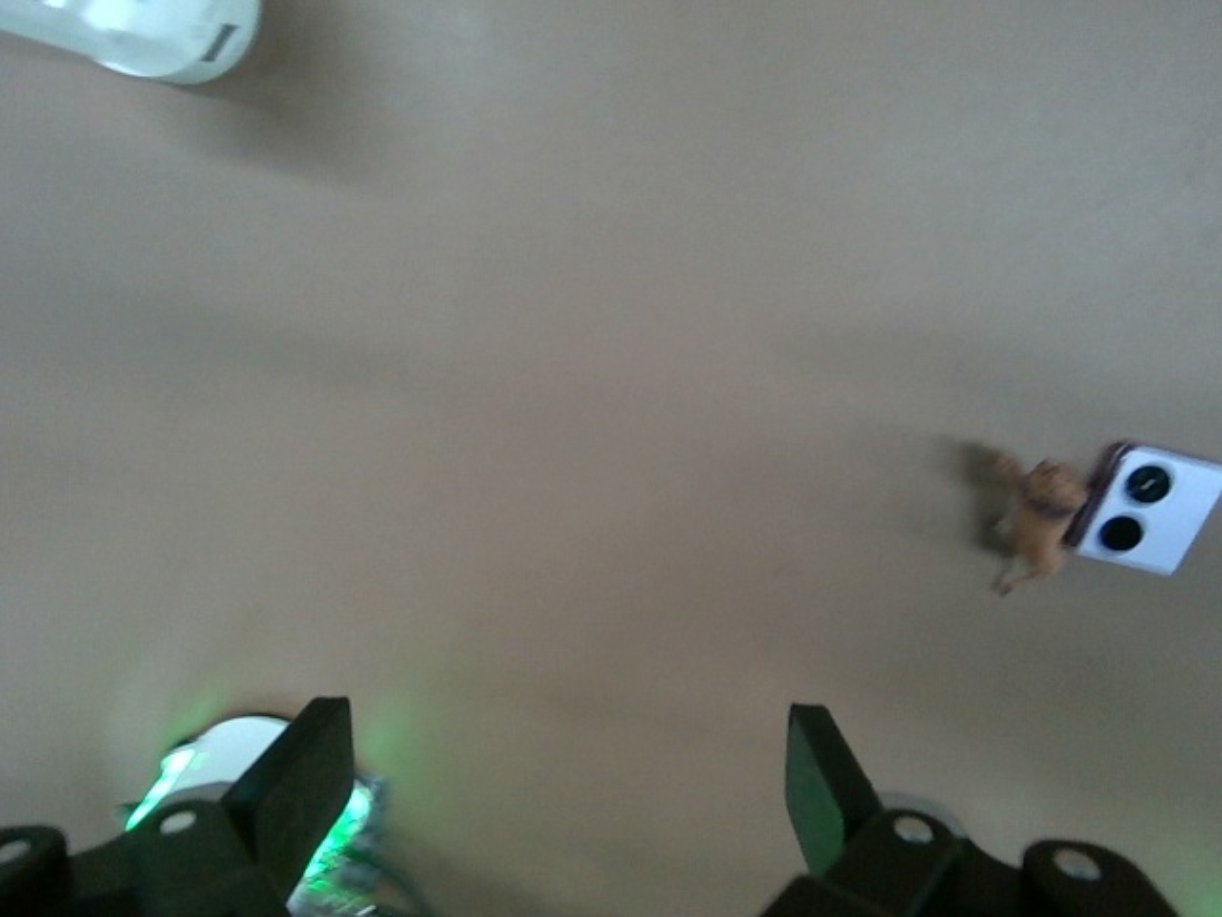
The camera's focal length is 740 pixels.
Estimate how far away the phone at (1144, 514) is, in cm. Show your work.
Physical span ≈ 8.5 cm
Edges: (1131, 567), (1161, 450)
Span in pixels = √((1161 − 1131)² + (567 − 450)²) = 121 px
Depth = focal length × physical span / span in pixels = 740 × 8.5 / 121 = 52.0 cm
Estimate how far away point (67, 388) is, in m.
0.562
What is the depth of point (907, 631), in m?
0.580
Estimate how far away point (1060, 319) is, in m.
0.488
